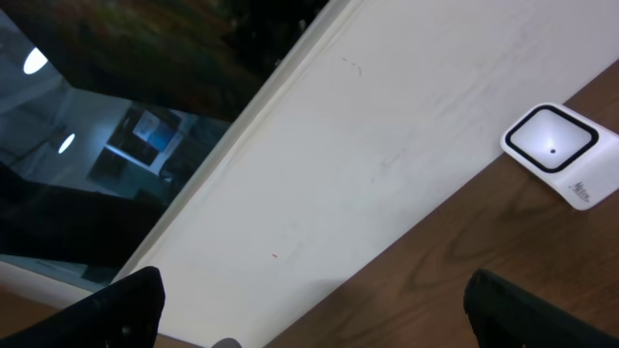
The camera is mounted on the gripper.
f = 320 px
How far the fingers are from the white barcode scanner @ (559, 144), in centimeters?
Distance from the claw tips to the white barcode scanner @ (559, 144) is estimated at 43.6 centimeters.

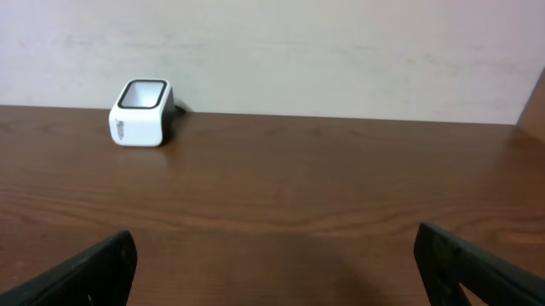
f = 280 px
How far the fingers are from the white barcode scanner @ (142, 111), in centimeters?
Distance from the claw tips to the white barcode scanner @ (142, 111) is estimated at 41.9 centimeters.

